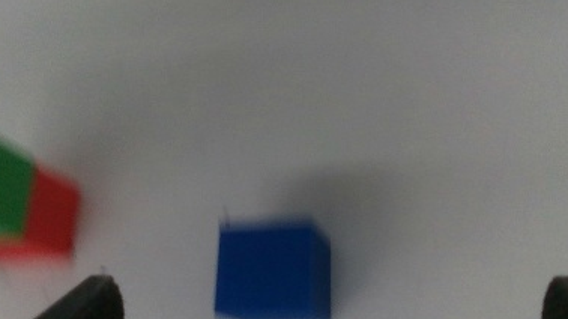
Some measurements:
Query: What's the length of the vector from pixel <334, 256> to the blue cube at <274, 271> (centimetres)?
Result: Approx. 6.5 cm.
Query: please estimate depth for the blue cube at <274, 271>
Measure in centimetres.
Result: Approx. 33.5 cm.
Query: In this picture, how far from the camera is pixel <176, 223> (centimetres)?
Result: Approx. 41.8 cm.
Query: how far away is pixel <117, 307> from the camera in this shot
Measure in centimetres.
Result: Approx. 11.6 cm.
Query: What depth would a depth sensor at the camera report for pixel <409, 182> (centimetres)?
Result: Approx. 39.3 cm.
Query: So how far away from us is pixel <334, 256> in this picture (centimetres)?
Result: Approx. 39.1 cm.
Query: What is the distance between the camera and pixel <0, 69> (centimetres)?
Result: Approx. 48.4 cm.
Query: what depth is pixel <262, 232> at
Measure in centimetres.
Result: Approx. 34.2 cm.
